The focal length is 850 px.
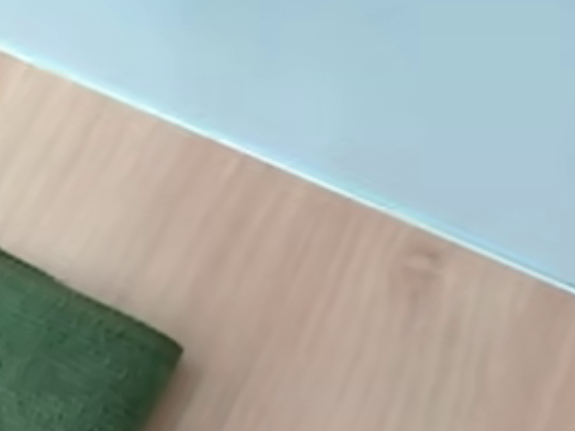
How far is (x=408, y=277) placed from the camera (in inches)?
8.78

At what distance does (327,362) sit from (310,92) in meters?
0.08

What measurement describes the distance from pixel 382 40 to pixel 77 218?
0.320 feet

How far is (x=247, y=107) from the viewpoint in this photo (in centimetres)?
24.0

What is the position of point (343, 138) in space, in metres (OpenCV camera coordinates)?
(0.014, -0.020, 0.237)

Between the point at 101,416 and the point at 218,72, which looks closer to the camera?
the point at 101,416

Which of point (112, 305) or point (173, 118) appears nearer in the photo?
point (112, 305)

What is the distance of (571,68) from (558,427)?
9.6cm

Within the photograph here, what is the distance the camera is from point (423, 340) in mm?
216

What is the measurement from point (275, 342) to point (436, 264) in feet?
0.15

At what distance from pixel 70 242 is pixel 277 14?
8.6 cm

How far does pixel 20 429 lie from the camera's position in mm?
199

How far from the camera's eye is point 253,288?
222 millimetres

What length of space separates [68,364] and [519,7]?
153 mm

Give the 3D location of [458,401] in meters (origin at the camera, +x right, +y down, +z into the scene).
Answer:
(0.041, 0.046, 0.210)

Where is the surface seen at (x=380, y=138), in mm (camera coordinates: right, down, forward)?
(24, -20, 237)

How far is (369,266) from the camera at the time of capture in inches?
8.83

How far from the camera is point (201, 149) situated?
0.24 m

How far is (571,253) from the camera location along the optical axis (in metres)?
0.22

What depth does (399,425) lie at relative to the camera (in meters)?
0.21
